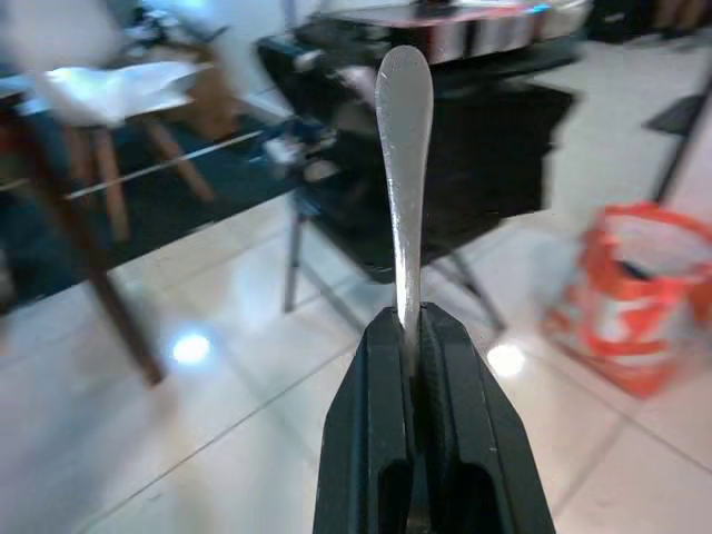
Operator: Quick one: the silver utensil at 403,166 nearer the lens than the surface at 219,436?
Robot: Yes.
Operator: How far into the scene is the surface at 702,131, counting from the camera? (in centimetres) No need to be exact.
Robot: 88 centimetres.
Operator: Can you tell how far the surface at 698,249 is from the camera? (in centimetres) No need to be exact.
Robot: 93 centimetres.
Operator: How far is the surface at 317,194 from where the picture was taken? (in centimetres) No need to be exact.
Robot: 94 centimetres.
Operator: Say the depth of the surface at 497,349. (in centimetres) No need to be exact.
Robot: 107 centimetres.
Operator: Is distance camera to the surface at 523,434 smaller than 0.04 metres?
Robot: No.
